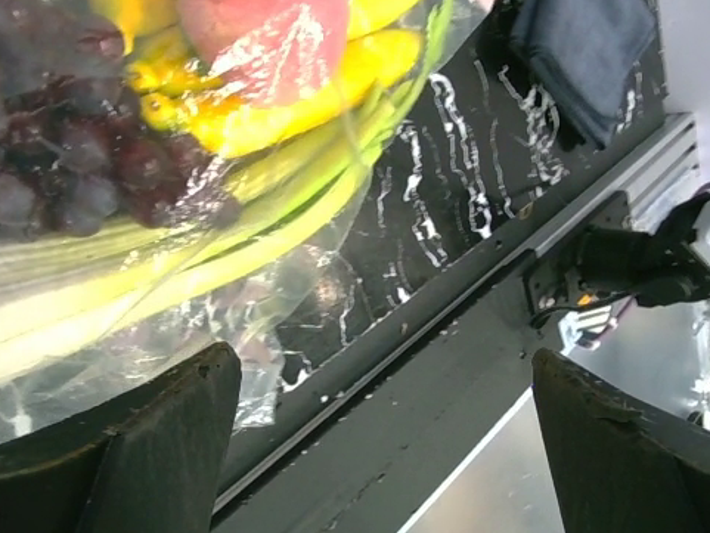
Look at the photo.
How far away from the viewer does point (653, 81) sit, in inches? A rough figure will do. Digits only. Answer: 26
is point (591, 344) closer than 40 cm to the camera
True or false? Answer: False.
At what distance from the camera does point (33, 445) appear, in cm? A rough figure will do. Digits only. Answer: 8
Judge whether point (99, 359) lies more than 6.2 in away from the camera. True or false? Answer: True.
